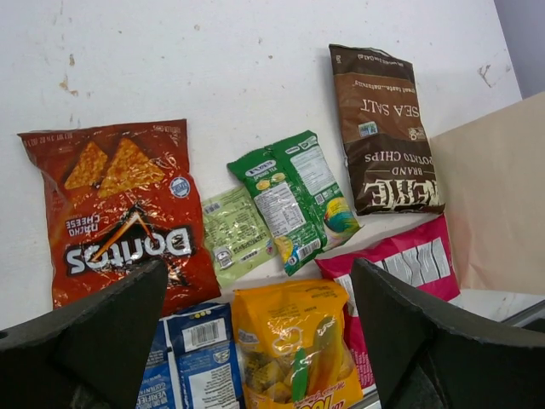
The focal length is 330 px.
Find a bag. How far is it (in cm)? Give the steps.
Pixel: (498, 205)
Edges: (487, 115), (487, 289)
Apparent span = 289 - 115 = 174 px
Physical span ~ 24.8 cm
Depth = focal length * physical span / apparent span = 330 * 24.8 / 174 = 47.0 cm
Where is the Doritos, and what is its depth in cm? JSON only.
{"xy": [120, 214], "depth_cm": 34.5}
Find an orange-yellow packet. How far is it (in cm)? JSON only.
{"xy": [298, 349], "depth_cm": 35.1}
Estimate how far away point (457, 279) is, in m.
0.53
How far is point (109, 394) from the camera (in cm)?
9.3
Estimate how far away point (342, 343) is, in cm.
37.6
